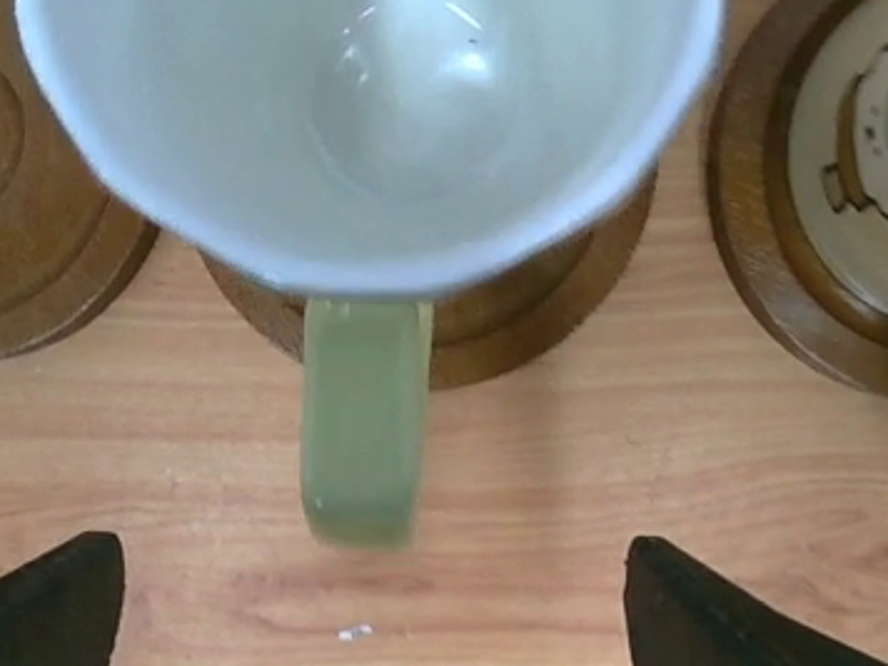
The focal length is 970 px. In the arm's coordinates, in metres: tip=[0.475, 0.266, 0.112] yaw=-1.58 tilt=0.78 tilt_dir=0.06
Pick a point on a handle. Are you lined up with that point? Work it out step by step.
Handle: pixel (365, 352)
Where the gripper would land, going straight down: (413, 481)
Gap right in the picture ≈ 0.002 m
Gap up in the picture ≈ 0.032 m
Picture right, in the arm's axes = (cos(yaw), sin(yaw)) = (cos(-1.58), sin(-1.58)) = (-0.009, -1.000)
Picture up, in the arm's axes = (-sin(yaw), cos(yaw)) = (1.000, -0.009)
Move = gap right * picture right + gap up * picture up = 0.002 * (-0.009, -1.000) + 0.032 * (1.000, -0.009) = (0.032, -0.002) m
Target = tip + move = (0.475, 0.266) + (0.032, -0.002) = (0.507, 0.264) m
Distance to move = sqrt(0.032^2 + (-0.002)^2) = 0.032 m
Lined up (within 0.02 m)? 0.032 >= 0.02, so no
